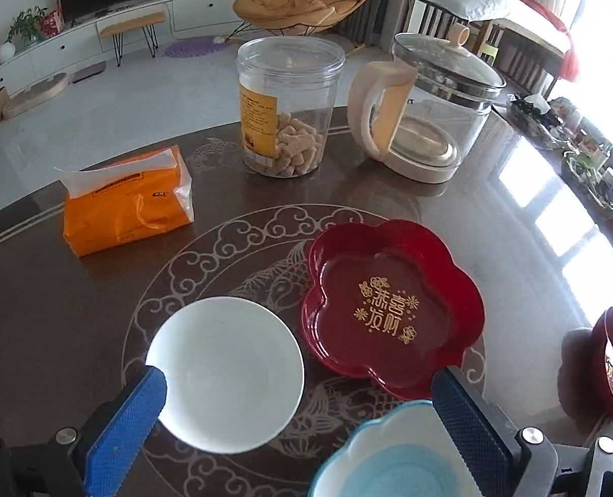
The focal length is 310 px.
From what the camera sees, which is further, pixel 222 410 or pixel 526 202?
pixel 526 202

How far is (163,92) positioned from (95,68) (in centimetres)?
95.2

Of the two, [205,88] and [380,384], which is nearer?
[380,384]

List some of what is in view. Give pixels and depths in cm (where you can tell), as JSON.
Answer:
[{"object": "tissue pack", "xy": [125, 203], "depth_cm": 28.2}, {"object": "red plate", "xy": [395, 305], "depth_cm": 29.8}, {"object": "small bowl", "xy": [225, 374], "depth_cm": 22.7}, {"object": "jar", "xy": [286, 106], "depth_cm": 30.9}, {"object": "kettle", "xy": [431, 116], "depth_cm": 34.7}, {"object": "table", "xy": [13, 335]}]

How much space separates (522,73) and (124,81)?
3397 millimetres

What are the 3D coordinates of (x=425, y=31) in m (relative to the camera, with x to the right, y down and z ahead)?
(0.873, -1.610, 1.781)

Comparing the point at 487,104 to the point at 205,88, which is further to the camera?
the point at 205,88

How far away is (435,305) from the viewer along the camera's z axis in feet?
1.000

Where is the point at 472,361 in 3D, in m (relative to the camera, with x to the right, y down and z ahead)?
(0.174, 0.113, 0.278)

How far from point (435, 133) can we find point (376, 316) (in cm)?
25.5

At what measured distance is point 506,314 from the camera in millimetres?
316

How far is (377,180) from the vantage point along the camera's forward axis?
1.342ft

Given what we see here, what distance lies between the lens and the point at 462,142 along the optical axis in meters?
0.391

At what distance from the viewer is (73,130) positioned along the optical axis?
1.255 metres

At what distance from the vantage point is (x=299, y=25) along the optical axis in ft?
4.619

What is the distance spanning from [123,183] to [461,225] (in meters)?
0.410

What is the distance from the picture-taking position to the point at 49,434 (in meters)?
0.182

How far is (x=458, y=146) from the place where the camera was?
397mm
